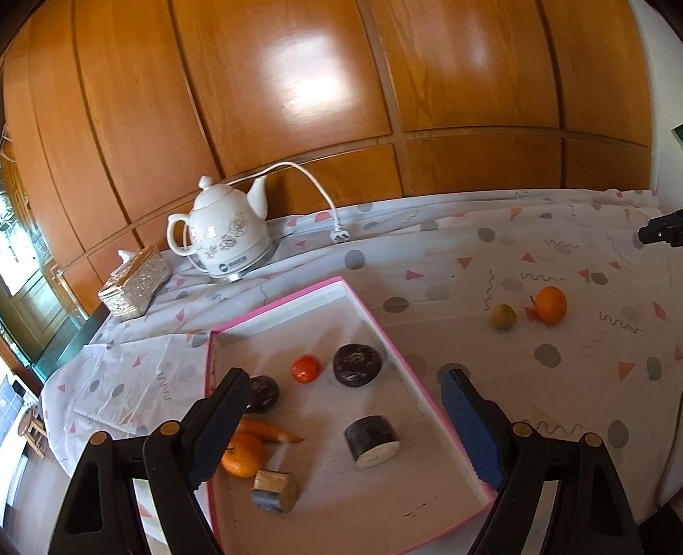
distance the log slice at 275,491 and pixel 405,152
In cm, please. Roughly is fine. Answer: Somewhere around 56 cm.
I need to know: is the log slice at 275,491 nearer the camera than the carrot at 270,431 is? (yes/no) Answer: Yes
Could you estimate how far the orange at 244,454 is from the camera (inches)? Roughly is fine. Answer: Around 7 in.
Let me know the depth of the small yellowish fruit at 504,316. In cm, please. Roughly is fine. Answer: I'd estimate 24 cm.
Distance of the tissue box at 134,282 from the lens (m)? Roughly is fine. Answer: It's roughly 0.49 m from the lens.
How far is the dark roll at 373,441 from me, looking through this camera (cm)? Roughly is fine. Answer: The camera is 16 cm from the dark roll at 373,441.
